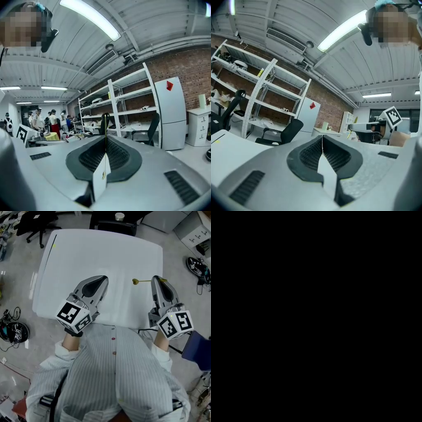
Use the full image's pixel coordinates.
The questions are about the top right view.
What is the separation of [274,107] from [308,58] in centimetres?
194.1

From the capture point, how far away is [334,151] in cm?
7.6

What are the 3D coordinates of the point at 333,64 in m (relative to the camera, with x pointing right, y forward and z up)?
(0.546, 1.826, 1.405)

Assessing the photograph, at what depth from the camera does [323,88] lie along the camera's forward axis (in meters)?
2.667

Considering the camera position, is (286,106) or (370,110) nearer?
(286,106)

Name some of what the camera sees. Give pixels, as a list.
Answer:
- spoon [349,133]

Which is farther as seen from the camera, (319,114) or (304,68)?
(319,114)

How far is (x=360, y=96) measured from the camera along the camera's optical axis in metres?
3.096

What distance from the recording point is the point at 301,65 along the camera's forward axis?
2.008 m

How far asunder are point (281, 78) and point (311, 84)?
3.611 feet

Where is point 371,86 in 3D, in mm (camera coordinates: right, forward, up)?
(2172, 1872, 743)

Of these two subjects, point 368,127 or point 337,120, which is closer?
point 368,127

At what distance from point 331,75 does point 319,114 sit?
1.709 meters

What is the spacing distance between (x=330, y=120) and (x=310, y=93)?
5.172ft

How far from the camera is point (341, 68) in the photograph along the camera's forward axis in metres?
1.860

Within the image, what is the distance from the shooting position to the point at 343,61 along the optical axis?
1.572 m

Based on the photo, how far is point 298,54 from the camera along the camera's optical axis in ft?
4.817

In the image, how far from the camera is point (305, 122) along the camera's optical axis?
61.39 inches
